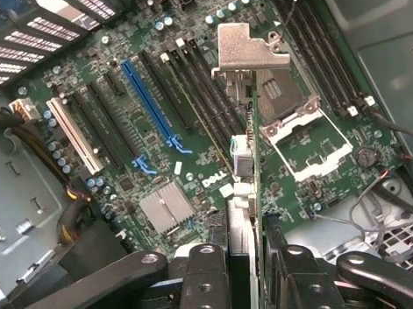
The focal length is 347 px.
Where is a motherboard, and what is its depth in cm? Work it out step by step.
Location: (163, 207)
Edges: (89, 189), (338, 29)
Size in the image = √((338 - 89)² + (189 - 29)²) = 296 px
Physical size ≈ 30.8 cm
Depth = focal length × physical size / size in the image = 347 × 30.8 / 296 = 36.1 cm
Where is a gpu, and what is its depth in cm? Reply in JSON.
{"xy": [248, 54], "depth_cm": 13.4}
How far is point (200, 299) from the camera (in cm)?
8.3
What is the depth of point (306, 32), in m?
0.353
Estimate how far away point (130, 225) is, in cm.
36.6
